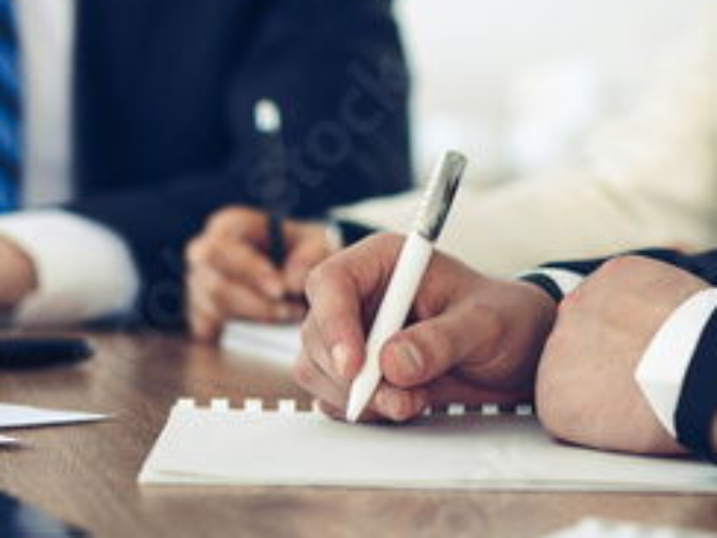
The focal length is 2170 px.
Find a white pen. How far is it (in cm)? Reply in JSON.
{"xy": [406, 274], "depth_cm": 94.7}
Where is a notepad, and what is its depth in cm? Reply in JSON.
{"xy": [398, 454], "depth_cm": 90.4}
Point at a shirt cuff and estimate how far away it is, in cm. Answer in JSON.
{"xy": [69, 266], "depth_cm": 129.7}
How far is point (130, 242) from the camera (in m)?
1.324
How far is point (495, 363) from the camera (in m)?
0.976
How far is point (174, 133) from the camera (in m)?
1.534
